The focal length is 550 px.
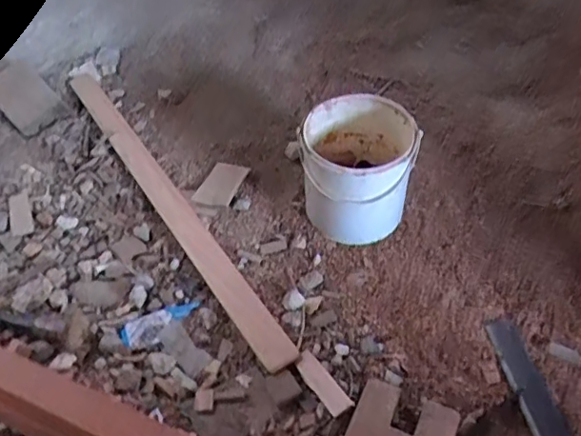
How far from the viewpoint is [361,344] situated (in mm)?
846

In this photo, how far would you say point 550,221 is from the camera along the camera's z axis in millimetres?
1008

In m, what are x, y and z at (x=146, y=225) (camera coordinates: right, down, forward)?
(-0.266, 0.013, 1.020)

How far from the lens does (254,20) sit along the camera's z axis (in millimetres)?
1386

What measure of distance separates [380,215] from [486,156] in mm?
337

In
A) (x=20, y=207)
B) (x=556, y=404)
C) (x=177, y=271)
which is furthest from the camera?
(x=20, y=207)

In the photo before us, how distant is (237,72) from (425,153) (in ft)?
1.570

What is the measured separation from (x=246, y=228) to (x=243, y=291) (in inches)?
6.04

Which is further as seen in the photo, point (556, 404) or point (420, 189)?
point (420, 189)

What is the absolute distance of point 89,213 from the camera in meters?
1.046

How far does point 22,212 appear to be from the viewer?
1.037 metres

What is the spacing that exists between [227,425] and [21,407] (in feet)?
0.853

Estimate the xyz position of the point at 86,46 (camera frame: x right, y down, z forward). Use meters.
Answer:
(-0.522, -0.440, 1.417)

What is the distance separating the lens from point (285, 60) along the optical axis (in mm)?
1278

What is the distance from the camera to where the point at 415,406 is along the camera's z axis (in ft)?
2.594

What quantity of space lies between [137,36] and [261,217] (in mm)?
707

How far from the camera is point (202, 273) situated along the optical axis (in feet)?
3.043

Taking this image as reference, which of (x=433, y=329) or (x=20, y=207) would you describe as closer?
(x=433, y=329)

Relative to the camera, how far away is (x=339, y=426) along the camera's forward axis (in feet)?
2.418

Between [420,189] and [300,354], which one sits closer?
[300,354]

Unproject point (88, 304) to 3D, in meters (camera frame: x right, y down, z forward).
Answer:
(-0.327, 0.139, 0.896)

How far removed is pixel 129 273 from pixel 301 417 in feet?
1.249

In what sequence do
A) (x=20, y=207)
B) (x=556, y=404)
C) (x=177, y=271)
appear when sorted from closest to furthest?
1. (x=556, y=404)
2. (x=177, y=271)
3. (x=20, y=207)
